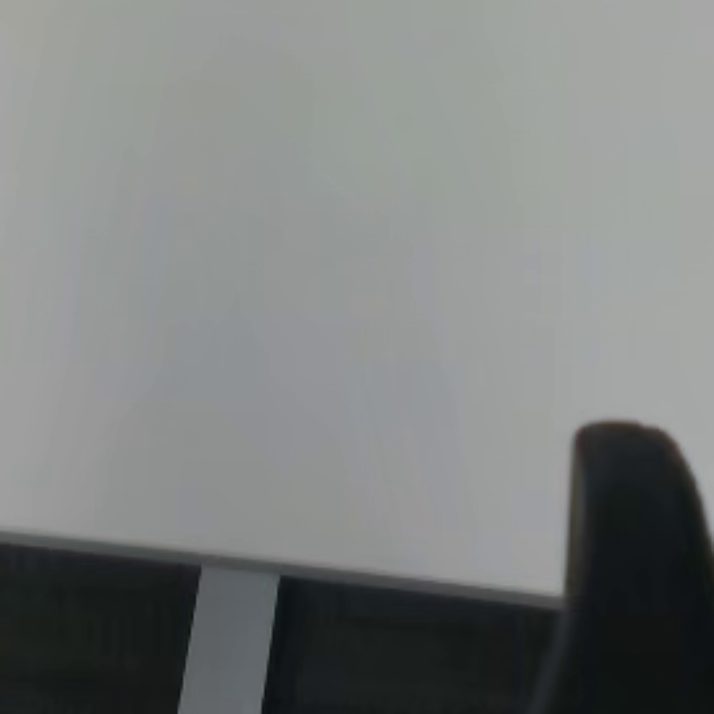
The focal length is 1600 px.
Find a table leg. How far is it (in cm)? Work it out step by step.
Position in the image: (231, 665)
Opposite edges: (188, 672), (263, 682)
Apparent size = √((263 − 188)² + (682 − 672)²) = 76 px
Real size ≈ 5.8 cm
Distance from the camera = focal length × real size ÷ apparent size = 1600 × 5.8 ÷ 76 = 122.1 cm
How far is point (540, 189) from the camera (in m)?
0.51
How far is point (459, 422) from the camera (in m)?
0.48
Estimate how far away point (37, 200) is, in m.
0.51
